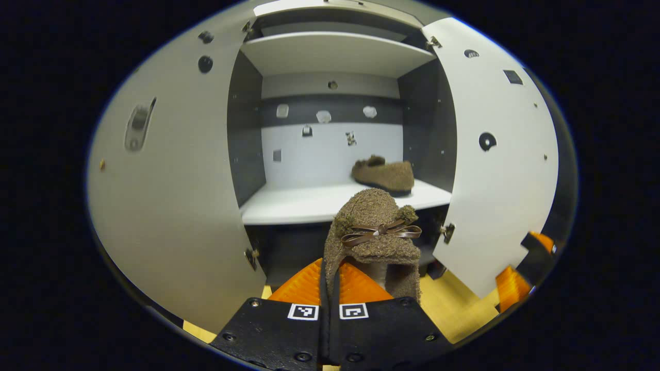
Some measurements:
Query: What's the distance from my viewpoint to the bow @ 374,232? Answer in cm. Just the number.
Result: 13.3
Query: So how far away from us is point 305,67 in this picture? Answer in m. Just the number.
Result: 0.377
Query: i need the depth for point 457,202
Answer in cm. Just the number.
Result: 28.5
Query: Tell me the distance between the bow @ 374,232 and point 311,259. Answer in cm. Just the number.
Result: 34.9
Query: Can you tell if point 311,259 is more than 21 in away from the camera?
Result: no
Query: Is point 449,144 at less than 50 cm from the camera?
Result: yes
